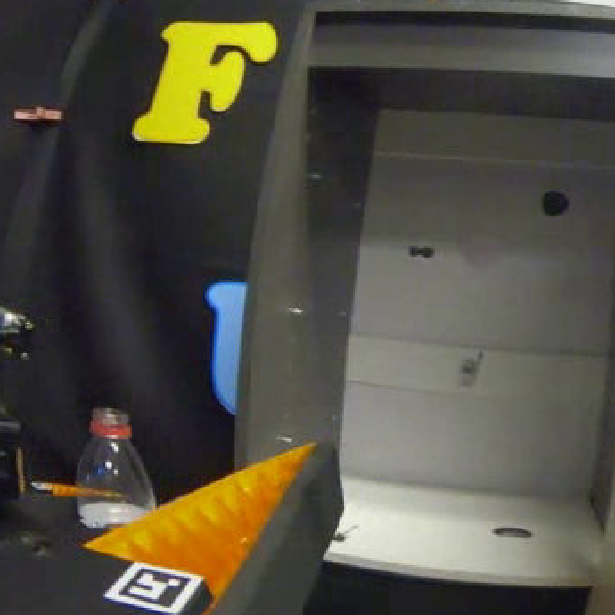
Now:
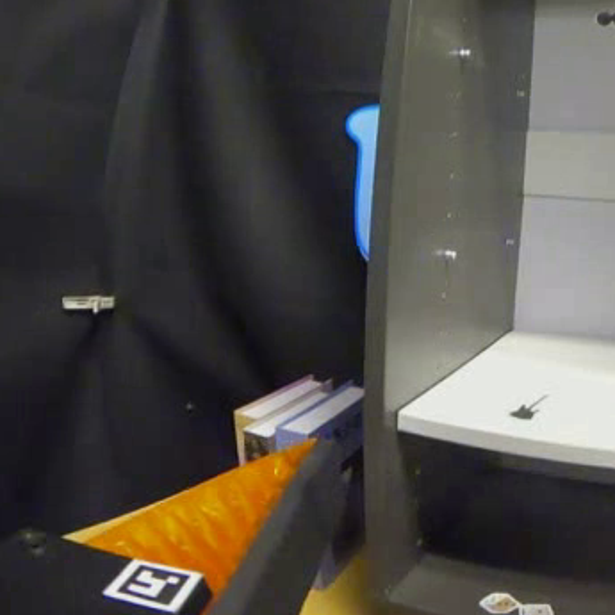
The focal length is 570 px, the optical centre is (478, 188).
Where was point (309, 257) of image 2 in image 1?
[174, 406]
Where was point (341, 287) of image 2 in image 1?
[201, 434]
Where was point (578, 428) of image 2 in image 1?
[377, 549]
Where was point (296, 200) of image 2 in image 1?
[163, 353]
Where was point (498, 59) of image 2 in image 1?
[325, 283]
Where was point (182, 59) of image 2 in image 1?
[66, 208]
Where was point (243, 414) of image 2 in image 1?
hidden
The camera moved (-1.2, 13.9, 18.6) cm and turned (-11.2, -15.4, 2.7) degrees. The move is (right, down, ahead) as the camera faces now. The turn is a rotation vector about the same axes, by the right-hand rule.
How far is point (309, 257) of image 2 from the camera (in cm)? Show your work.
Match in image 1: (174, 406)
Lens distortion: too large to triangulate
Depth ≈ 79.0 cm
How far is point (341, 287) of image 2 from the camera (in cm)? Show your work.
Match in image 1: (201, 434)
Lens distortion: too large to triangulate
Depth ≈ 77.6 cm
